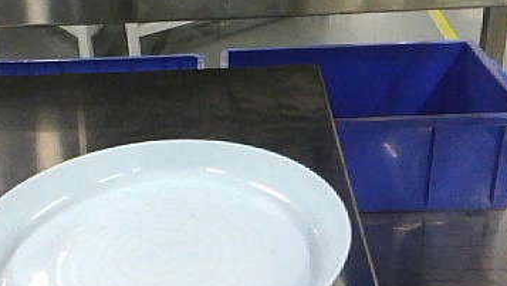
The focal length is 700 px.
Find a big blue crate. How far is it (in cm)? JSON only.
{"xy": [428, 88], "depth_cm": 112.9}
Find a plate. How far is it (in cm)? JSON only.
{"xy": [223, 224], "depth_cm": 38.4}
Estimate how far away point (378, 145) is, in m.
1.021
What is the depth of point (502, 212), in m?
1.061
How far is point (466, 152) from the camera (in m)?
1.022
